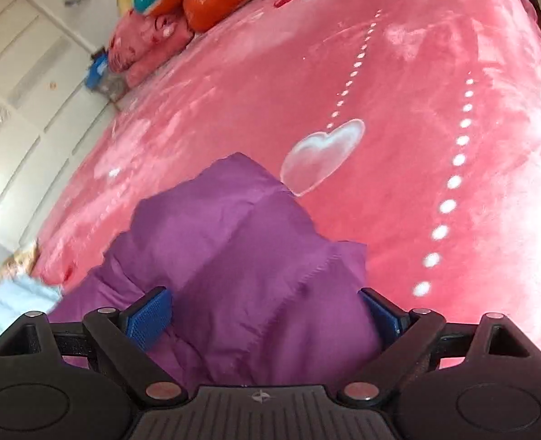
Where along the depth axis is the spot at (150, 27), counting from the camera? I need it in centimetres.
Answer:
113.9 centimetres
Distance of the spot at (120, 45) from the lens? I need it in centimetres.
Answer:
131.7 centimetres
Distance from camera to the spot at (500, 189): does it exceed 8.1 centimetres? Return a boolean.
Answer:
True
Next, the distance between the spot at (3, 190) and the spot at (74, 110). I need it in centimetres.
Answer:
82.3 centimetres
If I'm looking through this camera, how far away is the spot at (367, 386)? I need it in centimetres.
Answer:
5.9 centimetres
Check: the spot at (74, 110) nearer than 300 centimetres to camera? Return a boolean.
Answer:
True
